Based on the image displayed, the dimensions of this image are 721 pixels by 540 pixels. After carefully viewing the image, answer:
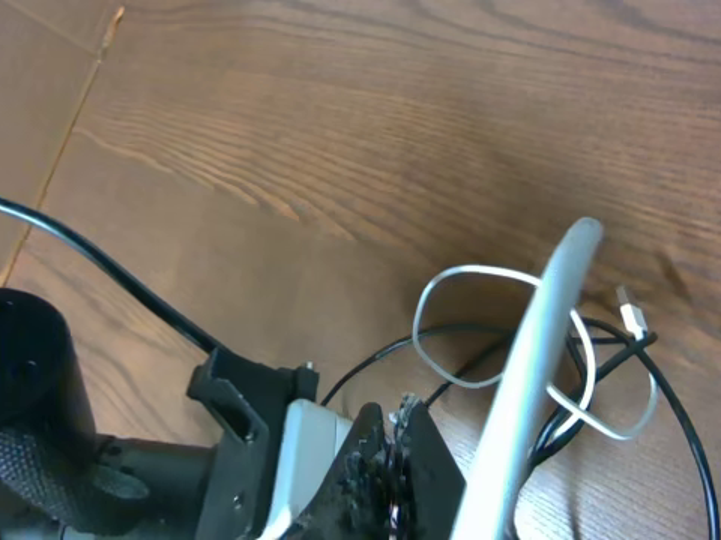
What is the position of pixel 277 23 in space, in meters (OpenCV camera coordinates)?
(-0.095, -0.283, 0.557)

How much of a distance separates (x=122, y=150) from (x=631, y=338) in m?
0.647

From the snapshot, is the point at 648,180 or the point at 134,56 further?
the point at 134,56

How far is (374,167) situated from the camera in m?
0.443

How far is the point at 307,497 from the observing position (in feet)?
0.473

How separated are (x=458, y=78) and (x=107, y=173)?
50.4cm

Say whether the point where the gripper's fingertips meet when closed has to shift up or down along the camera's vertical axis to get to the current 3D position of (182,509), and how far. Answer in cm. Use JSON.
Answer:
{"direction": "down", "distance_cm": 6.1}

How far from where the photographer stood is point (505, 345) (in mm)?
348

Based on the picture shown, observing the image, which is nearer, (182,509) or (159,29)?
(182,509)

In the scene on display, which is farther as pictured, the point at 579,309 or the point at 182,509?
the point at 579,309

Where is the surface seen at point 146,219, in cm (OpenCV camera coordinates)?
(-26.1, -6.2, 60.5)

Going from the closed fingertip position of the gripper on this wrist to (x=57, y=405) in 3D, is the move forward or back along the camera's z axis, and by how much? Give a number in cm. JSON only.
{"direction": "forward", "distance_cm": 6.4}

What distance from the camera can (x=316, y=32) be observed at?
1.706 feet

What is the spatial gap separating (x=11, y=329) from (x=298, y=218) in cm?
32.5

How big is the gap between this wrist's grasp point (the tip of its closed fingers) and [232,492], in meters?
0.093

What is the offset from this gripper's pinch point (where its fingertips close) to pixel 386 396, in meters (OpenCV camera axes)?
(0.018, 0.067, 0.294)

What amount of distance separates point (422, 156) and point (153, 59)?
0.468 meters

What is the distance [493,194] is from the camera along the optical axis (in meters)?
0.378

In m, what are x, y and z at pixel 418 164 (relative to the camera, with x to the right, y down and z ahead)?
(0.050, -0.091, 0.419)

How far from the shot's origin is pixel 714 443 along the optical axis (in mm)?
274

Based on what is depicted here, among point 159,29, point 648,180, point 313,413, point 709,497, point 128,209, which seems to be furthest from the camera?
point 159,29

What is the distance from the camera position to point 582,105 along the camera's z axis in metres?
0.355

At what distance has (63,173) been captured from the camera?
0.738 metres

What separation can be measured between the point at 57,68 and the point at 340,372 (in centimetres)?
65.8

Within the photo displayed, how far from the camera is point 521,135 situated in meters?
0.375

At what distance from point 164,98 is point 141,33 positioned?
0.484 ft

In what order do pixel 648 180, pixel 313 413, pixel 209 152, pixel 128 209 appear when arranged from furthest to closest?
pixel 128 209, pixel 209 152, pixel 648 180, pixel 313 413
